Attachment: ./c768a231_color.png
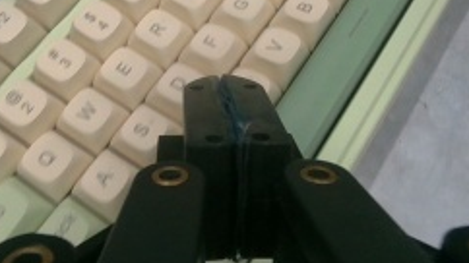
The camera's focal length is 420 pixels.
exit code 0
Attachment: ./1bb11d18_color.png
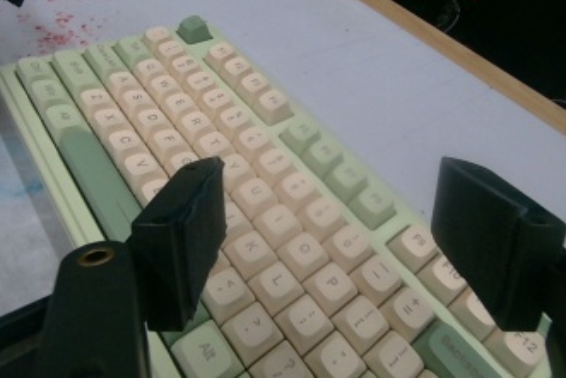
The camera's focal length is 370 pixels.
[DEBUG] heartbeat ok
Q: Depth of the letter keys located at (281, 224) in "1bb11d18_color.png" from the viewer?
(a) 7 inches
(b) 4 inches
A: (a)
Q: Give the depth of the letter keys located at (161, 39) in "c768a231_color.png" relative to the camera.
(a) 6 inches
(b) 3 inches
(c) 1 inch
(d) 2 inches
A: (a)
